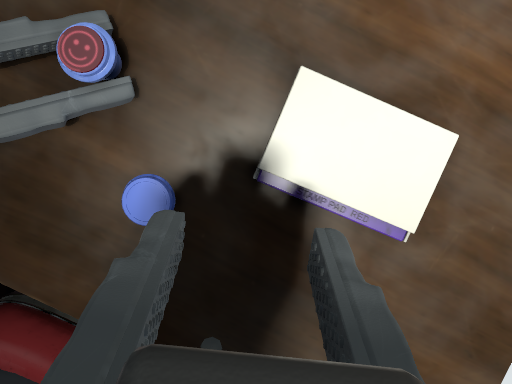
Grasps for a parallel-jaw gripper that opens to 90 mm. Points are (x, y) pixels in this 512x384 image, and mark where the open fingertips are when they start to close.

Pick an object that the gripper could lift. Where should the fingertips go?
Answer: [[320, 229], [385, 82]]

